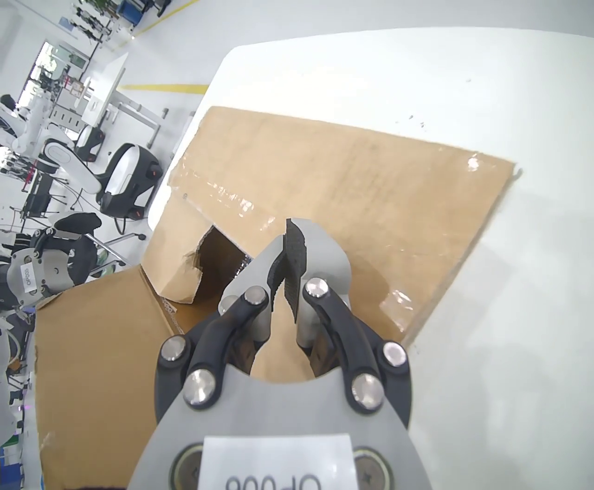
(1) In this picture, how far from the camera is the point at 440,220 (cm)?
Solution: 10.8
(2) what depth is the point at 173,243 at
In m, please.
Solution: 0.262
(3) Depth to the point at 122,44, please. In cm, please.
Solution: 428.1
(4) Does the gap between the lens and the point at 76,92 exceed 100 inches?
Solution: Yep
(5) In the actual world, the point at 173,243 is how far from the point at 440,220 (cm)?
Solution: 26.1
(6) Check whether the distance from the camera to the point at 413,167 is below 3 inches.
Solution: Nope
